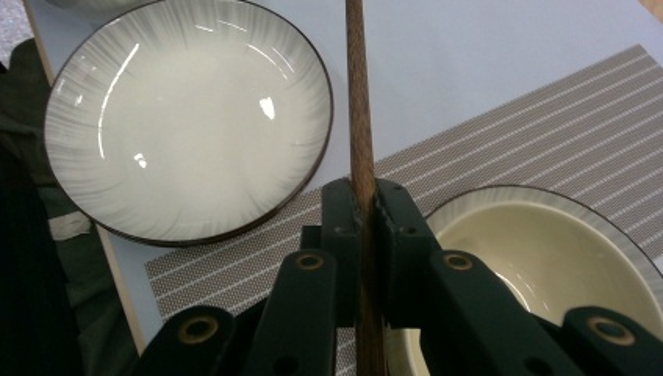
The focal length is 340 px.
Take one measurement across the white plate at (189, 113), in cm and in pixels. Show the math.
Physical span ≈ 17.8 cm
Opposite edges: (46, 122), (330, 122)
Apparent span = 330 - 46 = 284 px
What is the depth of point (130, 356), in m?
0.257
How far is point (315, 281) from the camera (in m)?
0.066
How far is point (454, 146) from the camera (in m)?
0.263
